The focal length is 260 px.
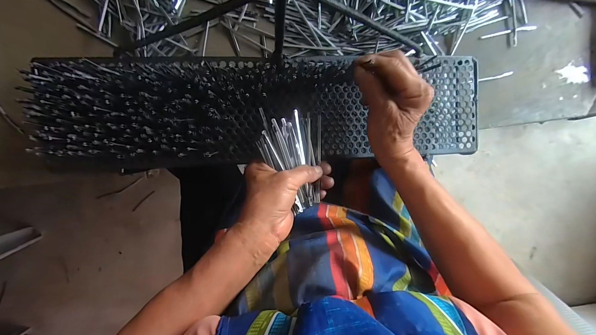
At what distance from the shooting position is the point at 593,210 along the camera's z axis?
1078 millimetres

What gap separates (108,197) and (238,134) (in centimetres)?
77.1

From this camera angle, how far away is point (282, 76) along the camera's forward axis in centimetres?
35.6

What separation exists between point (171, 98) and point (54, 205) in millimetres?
850

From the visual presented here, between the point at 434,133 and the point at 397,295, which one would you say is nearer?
the point at 397,295

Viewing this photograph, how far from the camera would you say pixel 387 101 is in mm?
276

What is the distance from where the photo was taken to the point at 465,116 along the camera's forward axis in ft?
1.286

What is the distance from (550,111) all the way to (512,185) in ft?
2.326

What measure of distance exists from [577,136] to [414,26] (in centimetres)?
114.0

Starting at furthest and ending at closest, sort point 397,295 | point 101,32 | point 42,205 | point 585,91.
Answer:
1. point 42,205
2. point 585,91
3. point 101,32
4. point 397,295

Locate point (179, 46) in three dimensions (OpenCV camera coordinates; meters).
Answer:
(-0.193, -0.197, 0.420)

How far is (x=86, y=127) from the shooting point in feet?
0.999

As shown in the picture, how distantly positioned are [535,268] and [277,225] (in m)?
1.333

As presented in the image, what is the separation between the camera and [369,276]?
27.5cm

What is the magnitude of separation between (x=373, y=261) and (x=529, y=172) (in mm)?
1140

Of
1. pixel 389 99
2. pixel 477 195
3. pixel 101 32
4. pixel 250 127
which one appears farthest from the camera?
pixel 477 195

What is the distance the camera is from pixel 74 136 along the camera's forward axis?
0.305 meters

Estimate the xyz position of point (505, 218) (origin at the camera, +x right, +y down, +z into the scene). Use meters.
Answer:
(0.849, 0.207, 1.052)

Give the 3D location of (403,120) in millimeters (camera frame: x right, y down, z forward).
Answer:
(114, -50, 278)

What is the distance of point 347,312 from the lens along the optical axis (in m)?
0.174

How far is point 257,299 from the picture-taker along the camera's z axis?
279mm

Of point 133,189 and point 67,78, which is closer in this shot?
point 67,78
